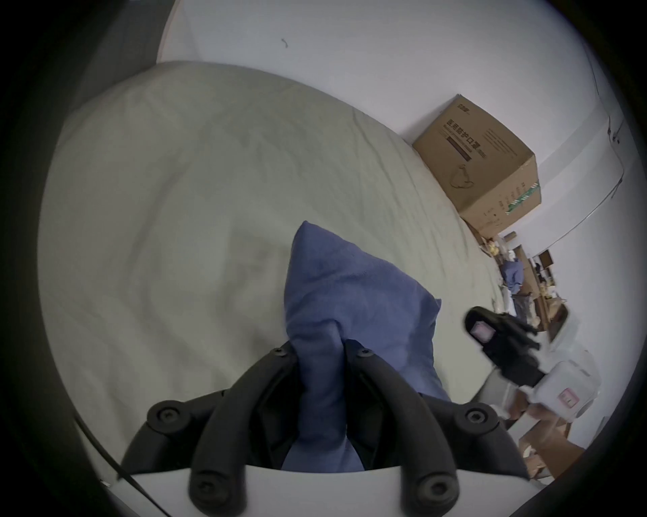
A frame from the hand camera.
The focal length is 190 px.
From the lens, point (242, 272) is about 163 millimeters away.
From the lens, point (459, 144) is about 704 millimeters away.
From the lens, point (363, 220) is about 287 millimeters away.
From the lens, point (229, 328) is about 135 millimeters away.
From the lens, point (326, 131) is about 402 millimeters away.
